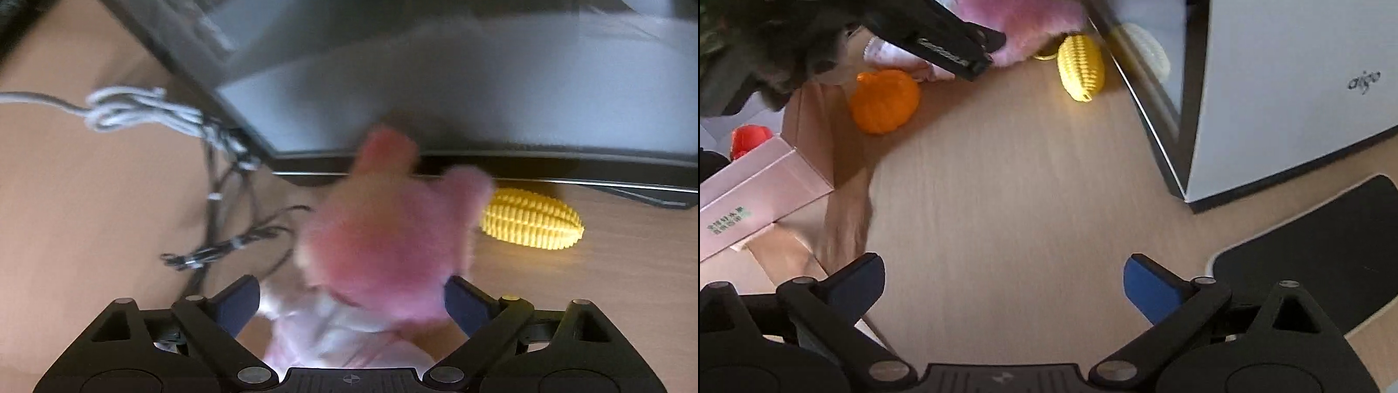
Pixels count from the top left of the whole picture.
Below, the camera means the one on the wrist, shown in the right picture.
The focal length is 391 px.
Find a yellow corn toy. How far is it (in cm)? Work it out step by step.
Position in the image: (1080, 66)
Edge pixels: (1058, 73), (1104, 62)
Size in pixels = √((1104 - 1058)² + (73 - 62)²) = 47 px
Actual size ≈ 3.3 cm
Depth = focal length · actual size / size in pixels = 391 · 3.3 / 47 = 27.5 cm
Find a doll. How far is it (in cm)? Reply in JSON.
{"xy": [1024, 2], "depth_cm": 26.5}
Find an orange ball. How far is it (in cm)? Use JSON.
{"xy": [882, 99], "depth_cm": 28.7}
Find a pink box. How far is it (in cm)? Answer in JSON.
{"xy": [739, 199], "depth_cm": 25.1}
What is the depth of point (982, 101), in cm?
29.8
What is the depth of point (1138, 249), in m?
0.194
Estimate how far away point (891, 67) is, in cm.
30.5
